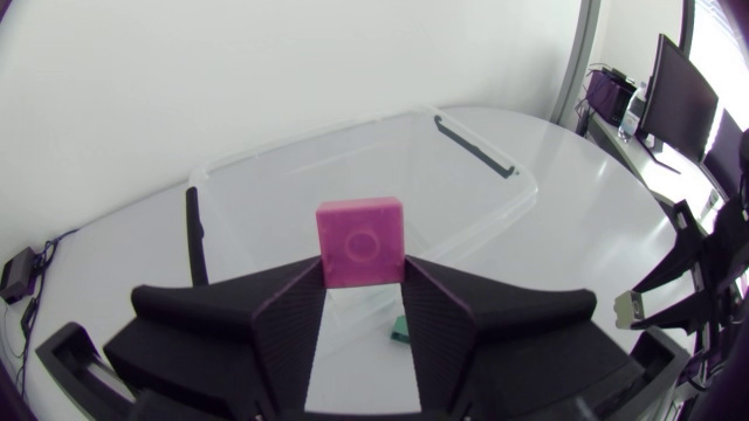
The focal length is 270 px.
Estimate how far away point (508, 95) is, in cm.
87.1
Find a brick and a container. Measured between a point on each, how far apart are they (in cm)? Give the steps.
Brick: at (359, 243), depth ≈ 9.7 cm
Container: at (469, 186), depth ≈ 29.7 cm
Offset across the image ≈ 13.0 cm
Depth offset = 29.7 - 9.7 = 20.0 cm
Straight-line distance = sqrt(offset across the image^2 + depth offset^2) = sqrt(13.0^2 + 20.0^2) = 23.9 cm
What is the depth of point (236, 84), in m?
0.427
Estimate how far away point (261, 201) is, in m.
0.270
